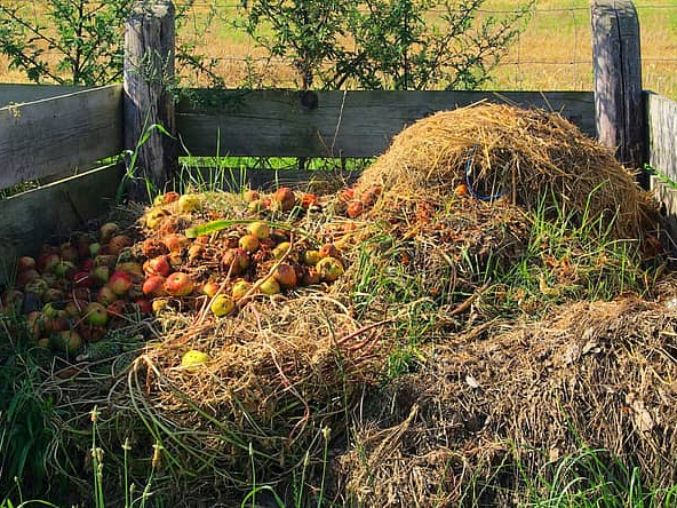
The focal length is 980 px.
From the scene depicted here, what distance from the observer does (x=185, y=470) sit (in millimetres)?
3555

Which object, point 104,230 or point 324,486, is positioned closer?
point 324,486

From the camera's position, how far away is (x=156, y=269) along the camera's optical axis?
170 inches

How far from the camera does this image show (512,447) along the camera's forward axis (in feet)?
11.5

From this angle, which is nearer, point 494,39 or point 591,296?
point 591,296

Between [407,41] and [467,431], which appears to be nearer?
[467,431]

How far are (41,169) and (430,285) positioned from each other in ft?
6.31

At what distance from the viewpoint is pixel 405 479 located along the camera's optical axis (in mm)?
3484

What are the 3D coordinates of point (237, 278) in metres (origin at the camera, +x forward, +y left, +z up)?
(4.27, 0.44, -0.11)

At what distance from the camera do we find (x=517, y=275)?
4247mm

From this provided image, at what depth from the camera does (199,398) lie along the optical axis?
11.6 feet

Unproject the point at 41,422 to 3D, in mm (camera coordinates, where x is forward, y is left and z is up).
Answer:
(3714, 1126, -640)

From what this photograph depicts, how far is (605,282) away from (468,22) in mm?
2102

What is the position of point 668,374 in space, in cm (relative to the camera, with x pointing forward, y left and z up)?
(362, -121, -44)

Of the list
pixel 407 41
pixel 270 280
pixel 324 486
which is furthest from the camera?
pixel 407 41

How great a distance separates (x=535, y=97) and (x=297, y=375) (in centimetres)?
244

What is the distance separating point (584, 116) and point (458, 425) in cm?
235

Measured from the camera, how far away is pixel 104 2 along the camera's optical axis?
5633 millimetres

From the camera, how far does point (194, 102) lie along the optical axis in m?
5.33

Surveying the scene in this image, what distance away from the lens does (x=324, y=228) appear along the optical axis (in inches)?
181

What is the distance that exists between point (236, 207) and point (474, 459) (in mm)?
1803

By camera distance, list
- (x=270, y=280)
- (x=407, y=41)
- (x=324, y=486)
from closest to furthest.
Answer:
(x=324, y=486) < (x=270, y=280) < (x=407, y=41)

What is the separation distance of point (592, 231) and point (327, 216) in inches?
48.1
